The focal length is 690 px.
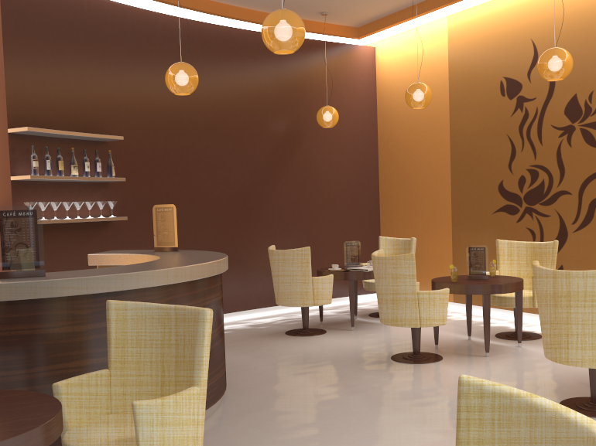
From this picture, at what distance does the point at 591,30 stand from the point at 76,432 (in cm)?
657

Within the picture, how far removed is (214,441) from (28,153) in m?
3.81

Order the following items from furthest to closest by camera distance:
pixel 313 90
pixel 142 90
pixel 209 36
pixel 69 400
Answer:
pixel 313 90 → pixel 209 36 → pixel 142 90 → pixel 69 400

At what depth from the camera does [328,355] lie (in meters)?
6.60

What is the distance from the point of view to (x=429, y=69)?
9380 millimetres

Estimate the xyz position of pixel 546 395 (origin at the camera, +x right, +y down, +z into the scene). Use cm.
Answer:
(184, 127, 503)

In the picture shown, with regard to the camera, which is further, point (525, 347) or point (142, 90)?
point (142, 90)

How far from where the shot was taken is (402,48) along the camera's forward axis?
9.85 metres

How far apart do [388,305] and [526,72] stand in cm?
361

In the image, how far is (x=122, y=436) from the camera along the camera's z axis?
301 centimetres

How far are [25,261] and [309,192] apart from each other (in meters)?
6.05

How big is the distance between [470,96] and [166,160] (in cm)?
390

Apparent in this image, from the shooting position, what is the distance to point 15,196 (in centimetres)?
652

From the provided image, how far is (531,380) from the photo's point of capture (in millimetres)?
5448

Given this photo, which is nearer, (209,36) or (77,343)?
(77,343)

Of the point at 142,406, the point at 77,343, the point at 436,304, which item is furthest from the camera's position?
the point at 436,304

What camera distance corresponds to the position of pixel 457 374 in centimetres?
573

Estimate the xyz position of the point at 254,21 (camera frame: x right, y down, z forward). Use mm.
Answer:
(-563, -2597, 8933)

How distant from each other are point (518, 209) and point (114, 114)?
480 centimetres

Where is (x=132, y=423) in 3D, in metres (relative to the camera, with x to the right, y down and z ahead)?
(-0.78, 0.94, 3.19)

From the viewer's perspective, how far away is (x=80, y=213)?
7.25m

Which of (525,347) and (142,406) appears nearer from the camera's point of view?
(142,406)

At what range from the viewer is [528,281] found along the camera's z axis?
746cm
